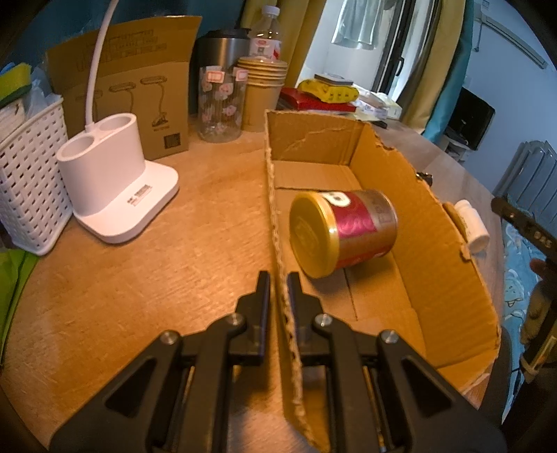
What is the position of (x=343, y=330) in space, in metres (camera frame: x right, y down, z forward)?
(0.025, 0.039, 0.070)

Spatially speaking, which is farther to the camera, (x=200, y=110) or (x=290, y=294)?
(x=200, y=110)

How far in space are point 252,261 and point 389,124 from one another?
1.929 feet

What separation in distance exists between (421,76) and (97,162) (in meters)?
1.326

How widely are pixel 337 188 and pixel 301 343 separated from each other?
185mm

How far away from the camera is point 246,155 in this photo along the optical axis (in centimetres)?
25.8

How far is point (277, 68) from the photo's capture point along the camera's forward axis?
0.239 m

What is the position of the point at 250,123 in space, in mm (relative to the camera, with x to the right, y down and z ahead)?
(-40, -156, 301)

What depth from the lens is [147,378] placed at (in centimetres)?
4.7

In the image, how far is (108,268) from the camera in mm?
125

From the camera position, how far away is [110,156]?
13.6cm

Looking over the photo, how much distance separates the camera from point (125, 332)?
0.327 feet

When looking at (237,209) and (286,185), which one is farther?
(286,185)

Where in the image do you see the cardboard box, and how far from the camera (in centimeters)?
(449, 244), 11.1 centimeters

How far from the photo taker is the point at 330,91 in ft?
1.209

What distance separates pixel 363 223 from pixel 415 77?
1229mm

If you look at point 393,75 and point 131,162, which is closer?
point 131,162

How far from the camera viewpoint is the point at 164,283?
0.131 metres
